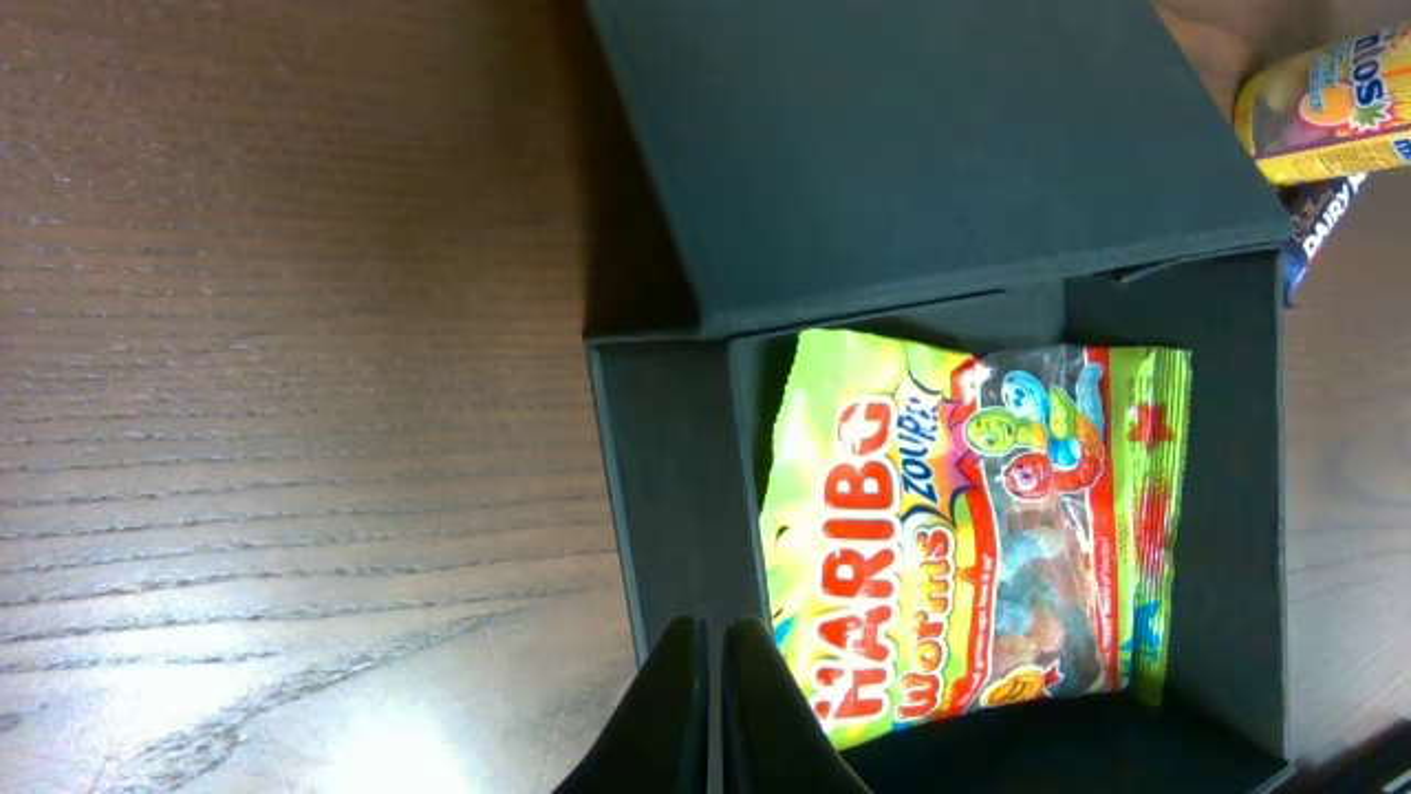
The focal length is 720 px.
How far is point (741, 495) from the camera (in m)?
0.146
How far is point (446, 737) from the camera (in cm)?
19.4
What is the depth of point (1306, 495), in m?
0.388
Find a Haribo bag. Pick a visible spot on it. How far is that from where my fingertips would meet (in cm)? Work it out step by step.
Where the fingertips would meet: at (703, 651), depth: about 9.5 cm
Haribo bag: at (966, 517), depth: about 24.2 cm
Ahead = object depth - fingertip depth = 24.2 - 9.5 = 14.7 cm
Right of the fingertips: about 8.8 cm
Down from the fingertips: about 0.7 cm
Distance = sqrt(ahead^2 + right^2 + down^2) = sqrt(14.7^2 + 8.8^2 + 0.7^2) = 17.1 cm
